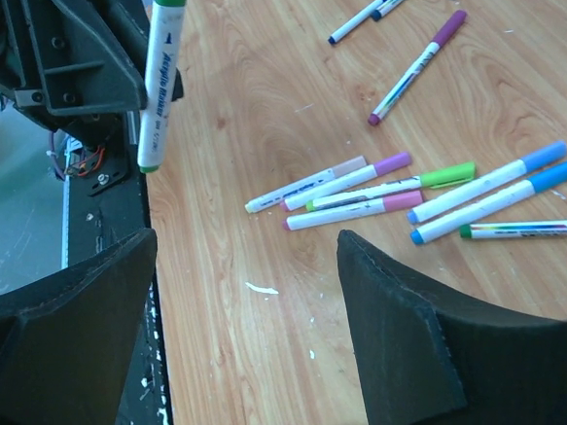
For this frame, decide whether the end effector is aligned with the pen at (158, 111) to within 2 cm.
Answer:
Nope.
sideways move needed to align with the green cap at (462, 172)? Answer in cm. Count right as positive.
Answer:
16.6
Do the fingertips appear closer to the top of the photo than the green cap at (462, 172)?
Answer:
Nope.
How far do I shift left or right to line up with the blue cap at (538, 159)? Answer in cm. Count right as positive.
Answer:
21.3
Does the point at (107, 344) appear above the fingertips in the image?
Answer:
Nope.
